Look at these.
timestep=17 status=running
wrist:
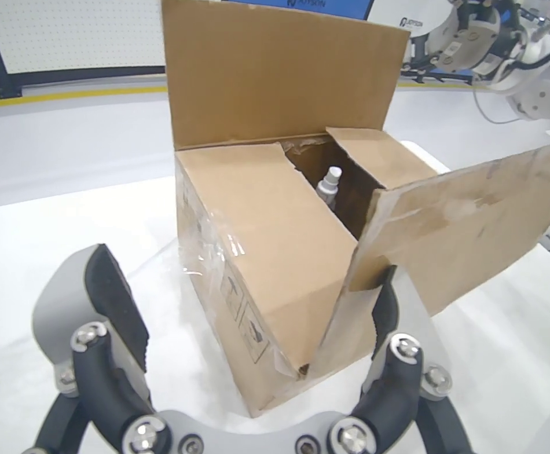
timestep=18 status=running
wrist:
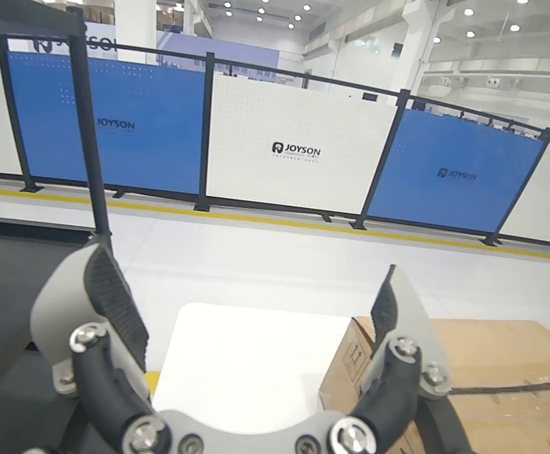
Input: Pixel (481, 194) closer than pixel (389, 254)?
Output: no
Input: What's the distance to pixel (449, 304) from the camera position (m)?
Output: approximately 1.877 m
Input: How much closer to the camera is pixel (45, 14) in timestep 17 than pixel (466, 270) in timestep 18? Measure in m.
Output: 0.850 m
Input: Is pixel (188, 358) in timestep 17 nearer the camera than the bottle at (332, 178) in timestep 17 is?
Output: yes
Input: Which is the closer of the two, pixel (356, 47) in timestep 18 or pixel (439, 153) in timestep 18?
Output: pixel (439, 153) in timestep 18
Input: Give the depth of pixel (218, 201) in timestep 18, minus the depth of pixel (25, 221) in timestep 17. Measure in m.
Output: 2.137 m
